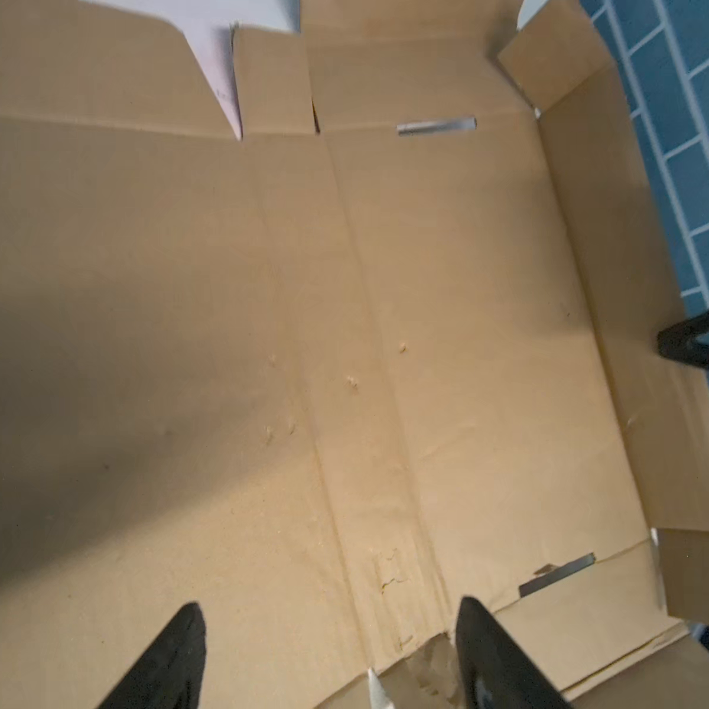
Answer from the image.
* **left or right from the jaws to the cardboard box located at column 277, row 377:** Left.
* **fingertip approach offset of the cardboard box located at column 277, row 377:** 12.3 centimeters.
